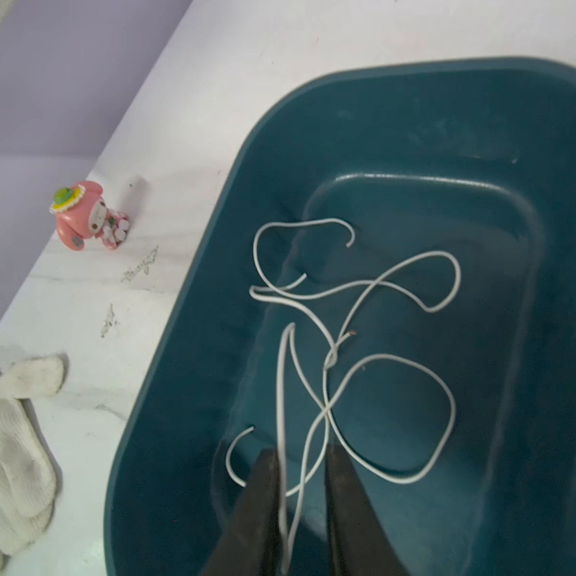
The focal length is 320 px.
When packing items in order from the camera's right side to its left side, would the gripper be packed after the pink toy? No
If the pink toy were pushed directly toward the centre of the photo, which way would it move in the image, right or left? Right
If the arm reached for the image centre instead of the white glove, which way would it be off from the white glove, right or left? Right
